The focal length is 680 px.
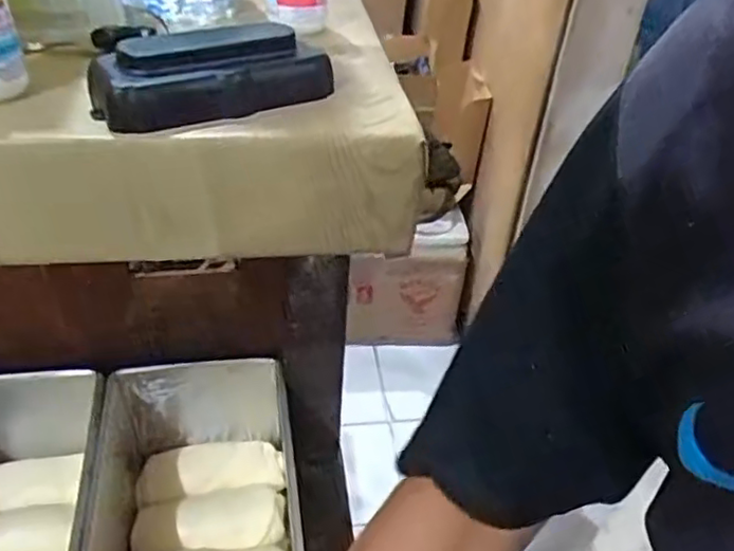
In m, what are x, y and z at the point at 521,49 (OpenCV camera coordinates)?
(0.354, -0.507, 1.582)

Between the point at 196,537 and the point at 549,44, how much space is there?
4.471ft

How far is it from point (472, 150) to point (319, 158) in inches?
56.38

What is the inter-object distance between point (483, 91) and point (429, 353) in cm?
69.8

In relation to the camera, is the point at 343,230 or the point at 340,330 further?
the point at 340,330

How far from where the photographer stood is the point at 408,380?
5.925 feet

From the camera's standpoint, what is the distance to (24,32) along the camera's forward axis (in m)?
0.376

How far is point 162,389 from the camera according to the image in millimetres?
640

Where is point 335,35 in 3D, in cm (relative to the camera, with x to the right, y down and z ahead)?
(-1.7, -14.2, 42.5)

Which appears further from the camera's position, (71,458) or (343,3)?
(71,458)

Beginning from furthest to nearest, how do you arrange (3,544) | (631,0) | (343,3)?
(631,0) > (3,544) > (343,3)

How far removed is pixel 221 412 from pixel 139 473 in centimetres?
9.3

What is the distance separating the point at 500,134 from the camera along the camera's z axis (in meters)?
1.676

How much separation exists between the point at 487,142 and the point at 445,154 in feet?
0.343

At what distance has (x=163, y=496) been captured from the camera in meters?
0.632

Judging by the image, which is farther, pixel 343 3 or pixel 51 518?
pixel 51 518

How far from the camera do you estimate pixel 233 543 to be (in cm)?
60.3

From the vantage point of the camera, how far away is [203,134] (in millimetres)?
312

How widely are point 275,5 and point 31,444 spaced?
0.474m

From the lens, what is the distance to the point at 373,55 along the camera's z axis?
404 mm

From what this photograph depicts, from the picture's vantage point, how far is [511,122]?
5.478 ft

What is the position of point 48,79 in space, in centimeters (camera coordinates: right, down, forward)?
(-16.6, -10.0, 38.0)

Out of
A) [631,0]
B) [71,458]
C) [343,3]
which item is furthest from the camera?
[631,0]
